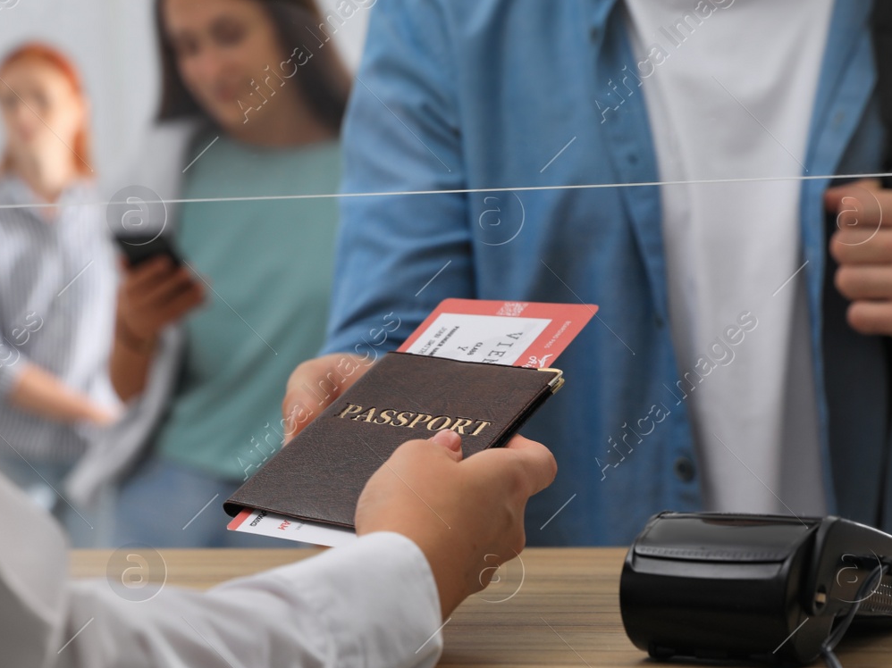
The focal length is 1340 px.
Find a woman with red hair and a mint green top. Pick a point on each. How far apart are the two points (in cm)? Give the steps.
Woman with red hair: pixel (36, 288), depth ≈ 216.4 cm
Mint green top: pixel (251, 296), depth ≈ 195.8 cm
Gap across the image ≈ 36.1 cm
Depth gap = 216.4 - 195.8 = 20.6 cm
Straight-line distance = √(gap across the image² + depth gap²) = √(36.1² + 20.6²) = 41.6 cm
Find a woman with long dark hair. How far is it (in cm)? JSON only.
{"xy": [231, 225], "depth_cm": 196.7}
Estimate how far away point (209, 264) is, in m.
1.998
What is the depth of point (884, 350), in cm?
149.4
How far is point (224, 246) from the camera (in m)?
1.983
